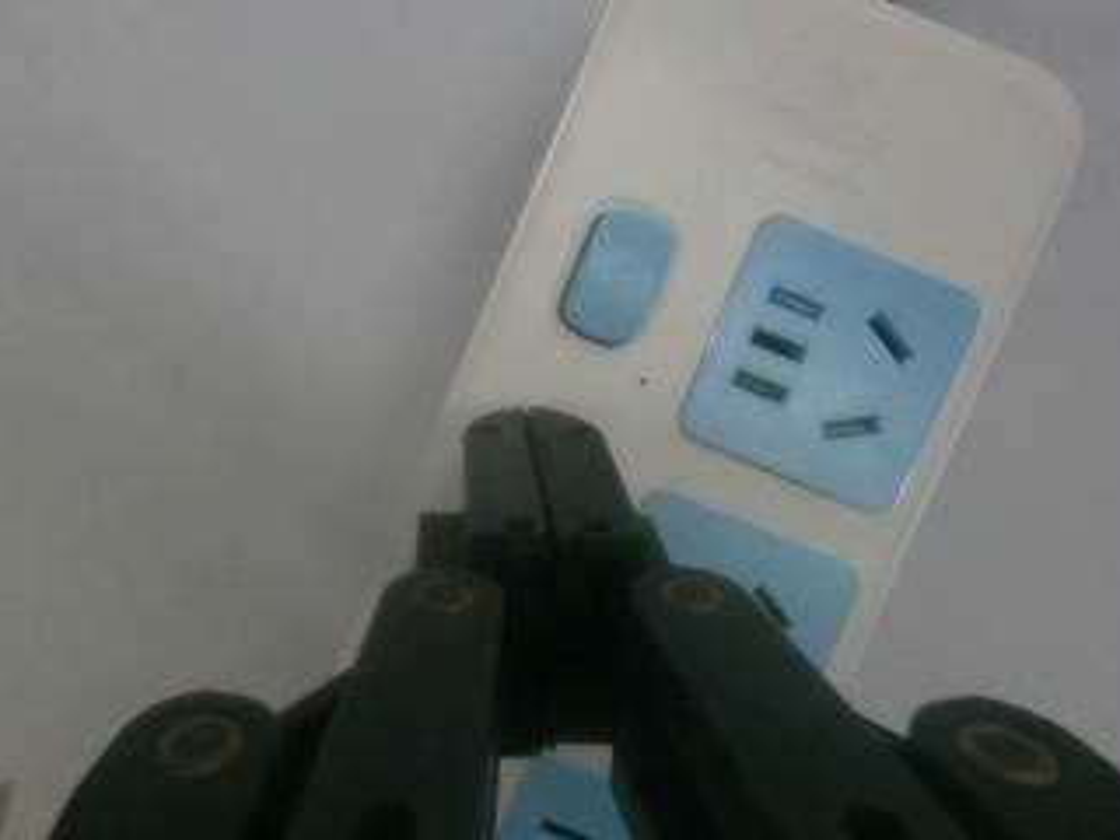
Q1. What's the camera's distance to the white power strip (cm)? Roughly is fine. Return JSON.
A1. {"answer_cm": 11}

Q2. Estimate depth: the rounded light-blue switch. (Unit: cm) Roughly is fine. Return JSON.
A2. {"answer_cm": 11}

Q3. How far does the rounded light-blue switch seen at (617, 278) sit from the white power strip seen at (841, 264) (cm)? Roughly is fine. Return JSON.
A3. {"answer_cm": 3}

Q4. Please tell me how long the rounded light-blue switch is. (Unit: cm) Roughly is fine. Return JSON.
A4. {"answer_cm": 2}

